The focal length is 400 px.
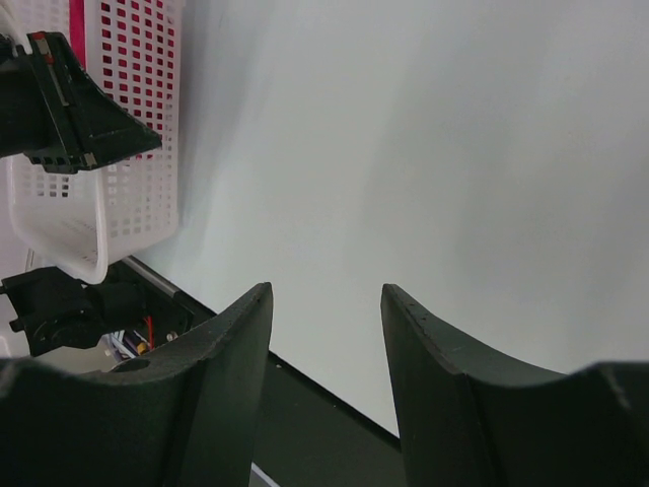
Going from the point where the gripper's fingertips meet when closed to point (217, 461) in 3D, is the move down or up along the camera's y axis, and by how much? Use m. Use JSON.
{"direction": "down", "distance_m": 0.028}

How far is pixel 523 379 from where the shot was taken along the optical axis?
0.062 meters

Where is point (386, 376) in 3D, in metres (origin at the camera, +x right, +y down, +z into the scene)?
(0.052, 0.119, 0.360)

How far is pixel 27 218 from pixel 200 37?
1.078ft

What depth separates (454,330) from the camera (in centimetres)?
10.0

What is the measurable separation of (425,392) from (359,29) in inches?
14.15

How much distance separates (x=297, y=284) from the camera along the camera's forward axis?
1.331 ft

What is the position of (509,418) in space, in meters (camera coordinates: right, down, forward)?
(0.023, 0.022, 0.050)

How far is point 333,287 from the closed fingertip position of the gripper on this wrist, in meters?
0.236

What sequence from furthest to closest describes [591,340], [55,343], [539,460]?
[55,343] → [591,340] → [539,460]

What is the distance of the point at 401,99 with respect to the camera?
1.124 ft

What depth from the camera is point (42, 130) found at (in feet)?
0.961

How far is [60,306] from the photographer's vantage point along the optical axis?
42.1 centimetres

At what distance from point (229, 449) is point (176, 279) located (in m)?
0.445

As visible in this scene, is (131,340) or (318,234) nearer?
(318,234)

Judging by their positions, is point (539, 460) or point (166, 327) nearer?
point (539, 460)

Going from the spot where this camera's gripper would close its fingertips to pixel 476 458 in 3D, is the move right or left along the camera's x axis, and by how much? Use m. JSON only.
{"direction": "right", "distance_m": 0.024}

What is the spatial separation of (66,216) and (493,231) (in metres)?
0.550

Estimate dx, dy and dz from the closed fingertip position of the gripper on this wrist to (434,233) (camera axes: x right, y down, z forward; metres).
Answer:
(0.089, -0.027, 0.182)

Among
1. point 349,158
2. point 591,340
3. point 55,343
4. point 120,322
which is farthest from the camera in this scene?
point 120,322

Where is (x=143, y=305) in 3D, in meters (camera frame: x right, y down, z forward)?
(-0.240, 0.077, 0.510)

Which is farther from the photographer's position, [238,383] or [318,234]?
[318,234]

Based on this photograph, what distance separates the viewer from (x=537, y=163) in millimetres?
290

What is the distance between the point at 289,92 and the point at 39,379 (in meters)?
0.403

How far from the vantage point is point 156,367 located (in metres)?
0.073

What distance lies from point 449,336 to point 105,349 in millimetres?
623

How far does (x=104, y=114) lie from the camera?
13.10 inches
